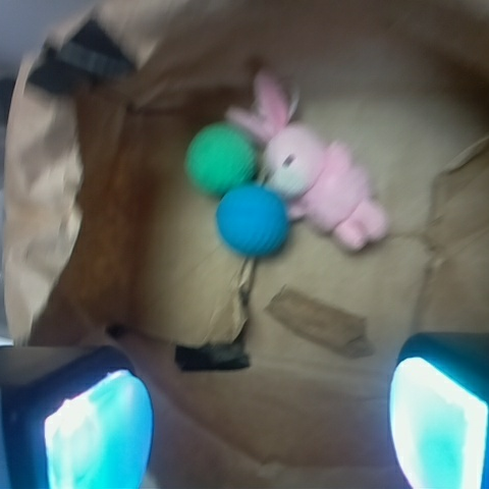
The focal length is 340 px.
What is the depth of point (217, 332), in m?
0.20
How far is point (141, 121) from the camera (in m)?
0.22
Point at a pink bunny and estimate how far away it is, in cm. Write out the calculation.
Position in the image: (316, 175)
Endpoints: (256, 102), (366, 244)
Apparent size = √((366 − 256)² + (244 − 102)²) = 180 px
Real size ≈ 9.8 cm
Distance from the camera = focal length × real size / apparent size = 340 × 9.8 / 180 = 18.5 cm
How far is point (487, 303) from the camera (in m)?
0.18
